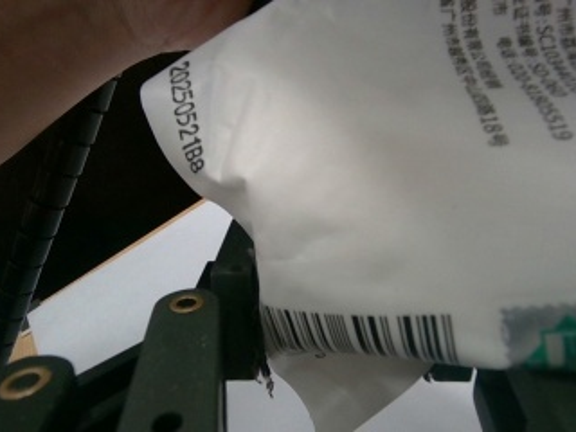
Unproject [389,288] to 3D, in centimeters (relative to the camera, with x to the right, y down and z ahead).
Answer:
(1.7, 1.2, 6.4)

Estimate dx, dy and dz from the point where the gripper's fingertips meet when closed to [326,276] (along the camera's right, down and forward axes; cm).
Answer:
(-0.5, 0.4, -4.3)

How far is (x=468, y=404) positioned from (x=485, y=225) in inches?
5.87

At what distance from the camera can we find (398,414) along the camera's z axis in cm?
18.1

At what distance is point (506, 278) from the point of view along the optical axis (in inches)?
2.29

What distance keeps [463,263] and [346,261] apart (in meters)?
0.019

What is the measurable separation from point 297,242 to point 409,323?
24 millimetres

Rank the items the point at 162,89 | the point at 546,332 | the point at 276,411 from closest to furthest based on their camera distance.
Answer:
1. the point at 546,332
2. the point at 162,89
3. the point at 276,411

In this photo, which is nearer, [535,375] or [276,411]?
[535,375]

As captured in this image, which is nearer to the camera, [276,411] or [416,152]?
[416,152]

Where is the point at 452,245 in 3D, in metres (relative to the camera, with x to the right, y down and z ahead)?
(0.026, 0.005, 0.062)

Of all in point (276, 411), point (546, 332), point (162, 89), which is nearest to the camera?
point (546, 332)

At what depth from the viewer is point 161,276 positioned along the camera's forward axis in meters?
0.342

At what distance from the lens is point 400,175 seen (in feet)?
0.226

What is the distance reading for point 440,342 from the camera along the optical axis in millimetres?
61

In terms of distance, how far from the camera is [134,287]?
0.342 meters

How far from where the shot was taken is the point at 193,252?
356 mm

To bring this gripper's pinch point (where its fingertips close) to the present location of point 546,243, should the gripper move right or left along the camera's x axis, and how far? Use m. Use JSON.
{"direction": "right", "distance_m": 0.027}

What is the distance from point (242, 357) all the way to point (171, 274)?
0.273m

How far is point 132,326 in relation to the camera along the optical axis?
297 mm

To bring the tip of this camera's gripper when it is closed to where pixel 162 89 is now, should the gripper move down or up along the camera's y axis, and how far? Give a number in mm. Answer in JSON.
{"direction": "up", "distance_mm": 35}

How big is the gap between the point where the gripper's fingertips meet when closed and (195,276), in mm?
235

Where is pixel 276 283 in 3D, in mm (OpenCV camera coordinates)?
(-2, 13, 75)

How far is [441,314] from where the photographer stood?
0.198 feet

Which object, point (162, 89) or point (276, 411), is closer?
point (162, 89)

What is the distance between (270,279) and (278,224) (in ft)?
0.035

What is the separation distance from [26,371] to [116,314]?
0.278 meters
